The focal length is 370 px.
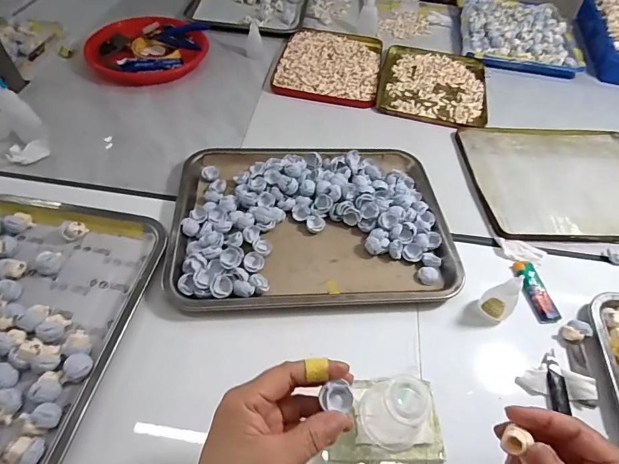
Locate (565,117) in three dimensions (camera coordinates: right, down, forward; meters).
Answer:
(0.565, -0.253, 0.823)

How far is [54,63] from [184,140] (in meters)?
0.37

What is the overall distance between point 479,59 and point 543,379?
64.3 cm

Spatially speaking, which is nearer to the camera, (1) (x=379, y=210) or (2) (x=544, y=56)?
(1) (x=379, y=210)

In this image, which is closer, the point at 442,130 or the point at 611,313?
the point at 611,313

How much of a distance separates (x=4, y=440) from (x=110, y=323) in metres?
0.13

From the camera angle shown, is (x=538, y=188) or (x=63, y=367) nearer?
(x=63, y=367)

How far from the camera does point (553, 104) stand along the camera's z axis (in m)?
0.83

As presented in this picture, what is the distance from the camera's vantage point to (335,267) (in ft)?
1.51

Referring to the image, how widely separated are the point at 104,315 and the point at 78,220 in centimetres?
15.4

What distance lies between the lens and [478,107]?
0.68 m

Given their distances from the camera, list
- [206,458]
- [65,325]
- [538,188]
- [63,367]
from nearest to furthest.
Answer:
[206,458]
[63,367]
[65,325]
[538,188]

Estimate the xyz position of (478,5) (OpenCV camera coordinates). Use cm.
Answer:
(40.9, -54.8, 90.2)

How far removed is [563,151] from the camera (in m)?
0.62

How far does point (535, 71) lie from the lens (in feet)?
2.52

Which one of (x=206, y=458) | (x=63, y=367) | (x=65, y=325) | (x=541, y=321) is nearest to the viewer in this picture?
(x=206, y=458)

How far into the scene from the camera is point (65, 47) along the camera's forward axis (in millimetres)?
742

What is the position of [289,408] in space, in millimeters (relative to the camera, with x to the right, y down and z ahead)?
(-15, 127, 269)

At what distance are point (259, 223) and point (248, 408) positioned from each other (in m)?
0.27

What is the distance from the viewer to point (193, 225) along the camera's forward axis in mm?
473

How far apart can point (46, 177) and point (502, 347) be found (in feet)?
2.18

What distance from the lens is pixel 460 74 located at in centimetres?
75.0

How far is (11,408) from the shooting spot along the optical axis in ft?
1.12
